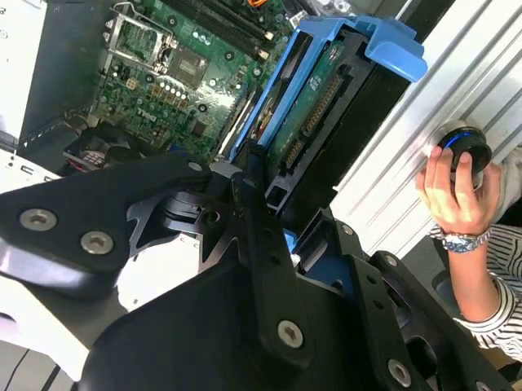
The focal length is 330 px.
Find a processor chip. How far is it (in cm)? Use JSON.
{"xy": [188, 68], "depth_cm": 39.9}
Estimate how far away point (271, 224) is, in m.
0.095
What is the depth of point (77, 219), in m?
0.070
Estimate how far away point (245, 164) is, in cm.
15.1
